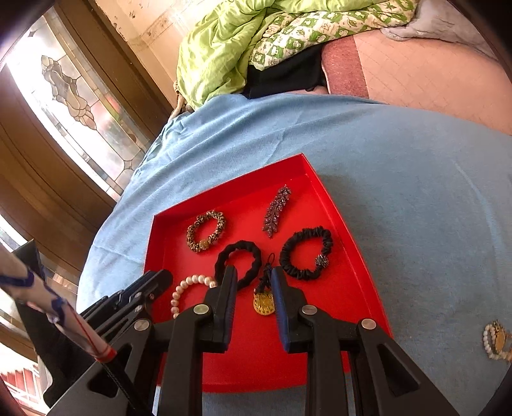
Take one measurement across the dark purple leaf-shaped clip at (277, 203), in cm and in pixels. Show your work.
Actual span ~ 6.6 cm
Edge pixels: (266, 234), (285, 184)
Span in the image = sqrt((285 - 266)**2 + (234 - 184)**2) = 53 px
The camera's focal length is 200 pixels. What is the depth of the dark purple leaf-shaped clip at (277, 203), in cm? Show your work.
Distance from the camera = focal length * actual span / span in the image = 200 * 6.6 / 53 = 24.9 cm
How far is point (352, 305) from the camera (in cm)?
14.7
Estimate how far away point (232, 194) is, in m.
0.269
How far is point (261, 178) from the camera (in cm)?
25.6
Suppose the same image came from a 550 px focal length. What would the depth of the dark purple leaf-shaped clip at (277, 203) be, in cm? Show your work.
Distance from the camera = focal length * actual span / span in the image = 550 * 6.6 / 53 = 68.5 cm
